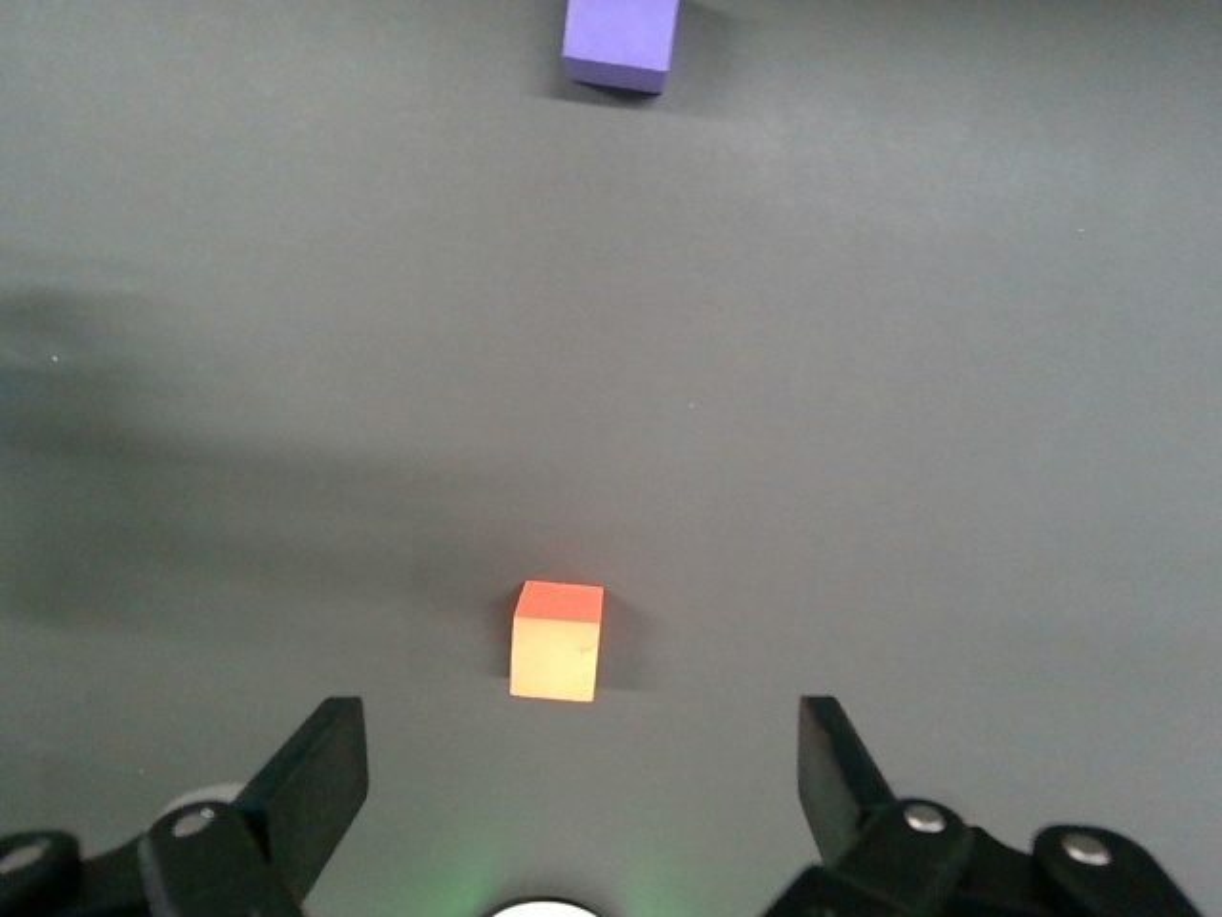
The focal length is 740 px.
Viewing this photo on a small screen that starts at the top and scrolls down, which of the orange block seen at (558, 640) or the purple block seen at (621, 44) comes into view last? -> The orange block.
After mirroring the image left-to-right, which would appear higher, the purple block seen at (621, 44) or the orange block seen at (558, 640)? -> The purple block.
